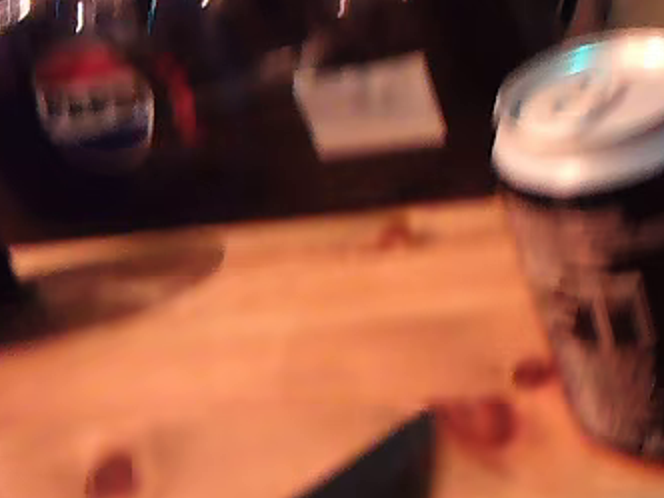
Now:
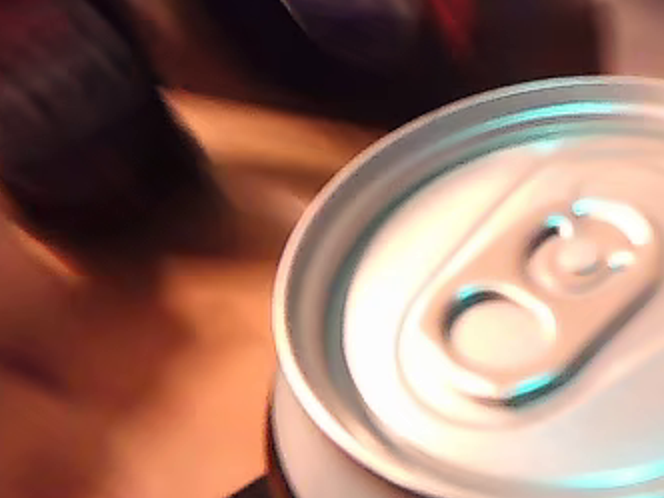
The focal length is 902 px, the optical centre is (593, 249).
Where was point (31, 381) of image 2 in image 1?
out of view
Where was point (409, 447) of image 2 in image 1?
moved
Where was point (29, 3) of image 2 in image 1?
out of view
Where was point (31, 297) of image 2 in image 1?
out of view
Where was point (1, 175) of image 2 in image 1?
out of view
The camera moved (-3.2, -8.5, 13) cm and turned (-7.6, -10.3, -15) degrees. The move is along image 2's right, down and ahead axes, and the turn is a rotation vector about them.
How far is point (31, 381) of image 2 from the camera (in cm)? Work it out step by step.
In image 1: out of view, so can't triangulate
Depth by eye ≈ 28.5 cm
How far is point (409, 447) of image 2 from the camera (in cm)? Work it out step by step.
In image 1: it moved, so can't triangulate
Depth by eye ≈ 6.8 cm
